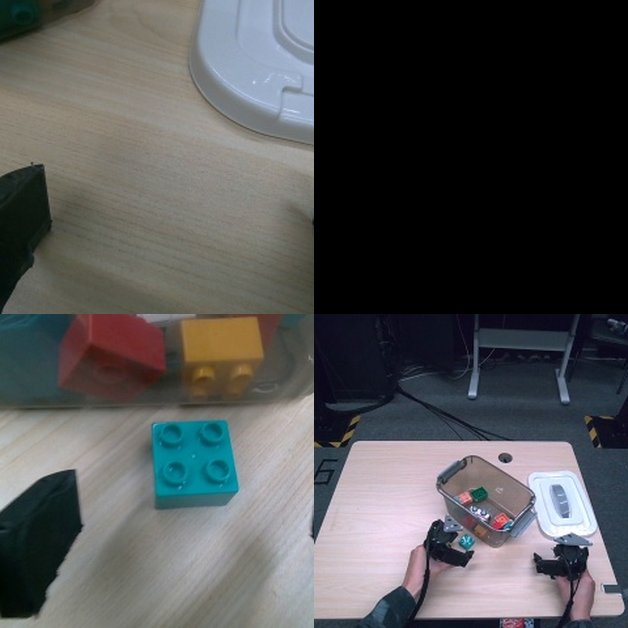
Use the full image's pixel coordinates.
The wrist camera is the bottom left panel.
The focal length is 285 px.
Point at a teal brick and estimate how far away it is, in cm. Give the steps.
Position in the image: (194, 463)
Opposite edges: (193, 421), (197, 505)
Apparent size = sqrt((197 - 193)^2 + (505 - 421)^2) = 84 px
True size: about 3.4 cm
Depth = focal length * true size / apparent size = 285 * 3.4 / 84 = 11.5 cm
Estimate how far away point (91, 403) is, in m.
0.135
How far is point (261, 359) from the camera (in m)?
0.111
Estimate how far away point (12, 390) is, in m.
0.122
